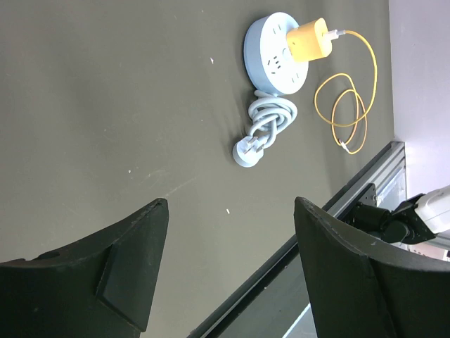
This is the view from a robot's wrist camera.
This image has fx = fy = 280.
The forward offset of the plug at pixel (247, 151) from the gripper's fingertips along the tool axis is 157 mm.
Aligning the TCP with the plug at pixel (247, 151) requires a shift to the right.
